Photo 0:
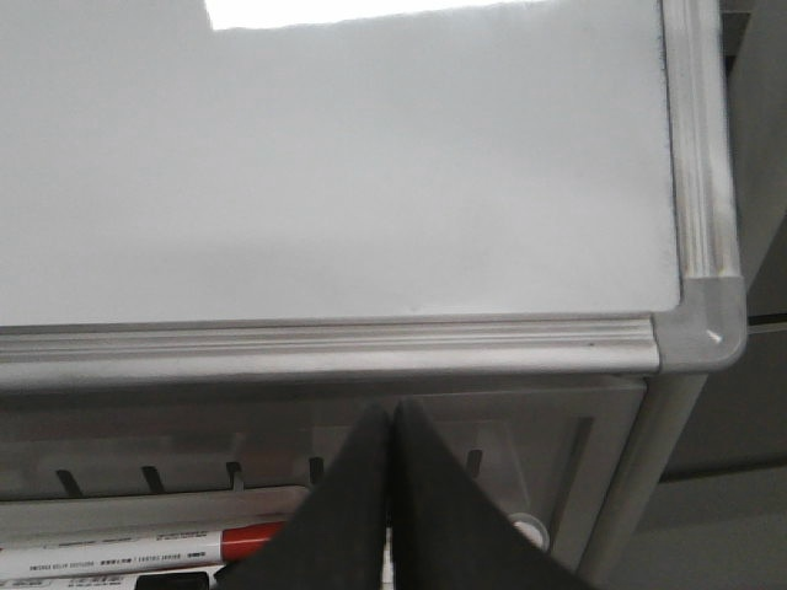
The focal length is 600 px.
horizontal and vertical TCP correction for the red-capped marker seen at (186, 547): Left 10.0 centimeters, then down 15.0 centimeters.
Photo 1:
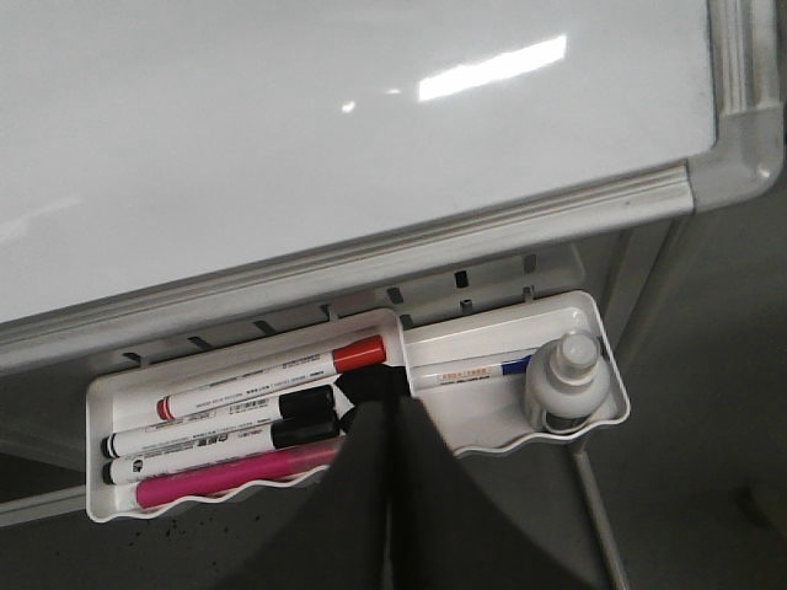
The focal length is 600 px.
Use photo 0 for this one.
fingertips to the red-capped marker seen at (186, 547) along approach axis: 13.0 centimeters.
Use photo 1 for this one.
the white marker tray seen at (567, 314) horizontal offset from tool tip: Right 10.9 centimeters.
